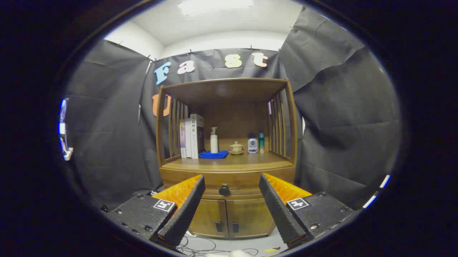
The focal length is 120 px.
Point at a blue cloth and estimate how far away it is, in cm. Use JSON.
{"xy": [207, 155], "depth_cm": 59.2}
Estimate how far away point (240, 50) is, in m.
1.138
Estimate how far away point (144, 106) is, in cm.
99.1
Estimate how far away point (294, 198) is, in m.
0.070
